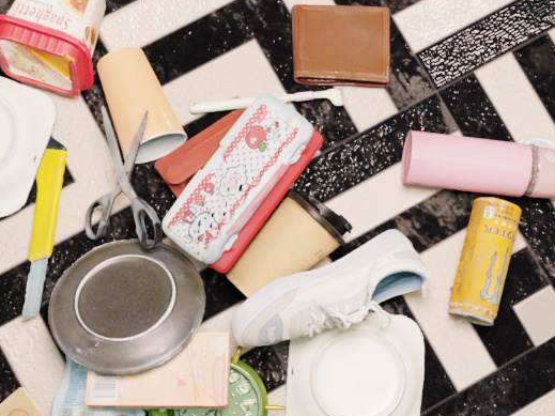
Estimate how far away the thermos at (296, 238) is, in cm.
114.4
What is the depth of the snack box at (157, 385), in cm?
108.9
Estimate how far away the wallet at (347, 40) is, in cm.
121.1
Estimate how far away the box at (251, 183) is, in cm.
112.6
